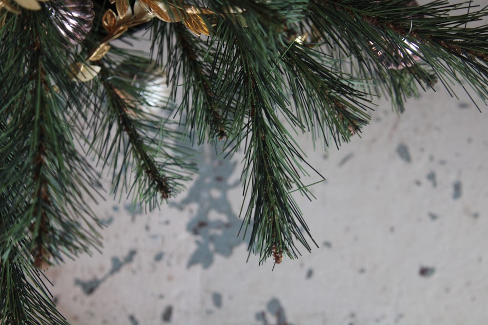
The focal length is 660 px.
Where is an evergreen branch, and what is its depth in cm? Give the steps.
Location: (268, 150)
Edge pixels: (256, 24), (279, 261)
Span in the image = √((279 − 256)² + (261 − 24)²) = 238 px
Actual span ≈ 18.1 cm
Depth = focal length × actual span / span in the image = 660 × 18.1 / 238 = 50.2 cm
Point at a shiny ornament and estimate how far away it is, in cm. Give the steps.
Location: (397, 55)
Edge pixels: (375, 55), (420, 57)
Span in the image = √((420 − 375)² + (57 − 55)²) = 45 px
Actual span ≈ 3.5 cm
Depth = focal length × actual span / span in the image = 660 × 3.5 / 45 = 51.3 cm
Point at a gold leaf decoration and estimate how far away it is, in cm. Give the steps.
Location: (196, 19)
Edge pixels: (185, 5), (208, 35)
Span in the image = √((208 − 185)² + (35 − 5)²) = 38 px
Actual span ≈ 2.7 cm
Depth = focal length × actual span / span in the image = 660 × 2.7 / 38 = 46.9 cm
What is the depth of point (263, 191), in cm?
50.6
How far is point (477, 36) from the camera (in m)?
0.487
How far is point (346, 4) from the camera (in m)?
0.497
